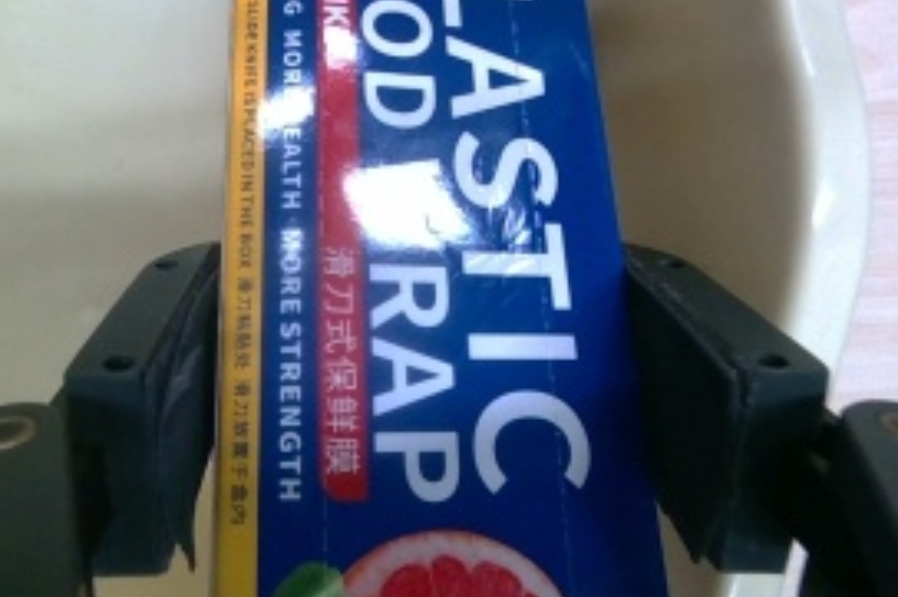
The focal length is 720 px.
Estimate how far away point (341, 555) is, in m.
0.073
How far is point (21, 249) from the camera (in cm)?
21.2
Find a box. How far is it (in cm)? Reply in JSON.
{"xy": [437, 506], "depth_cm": 7.6}
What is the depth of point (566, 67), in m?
0.091
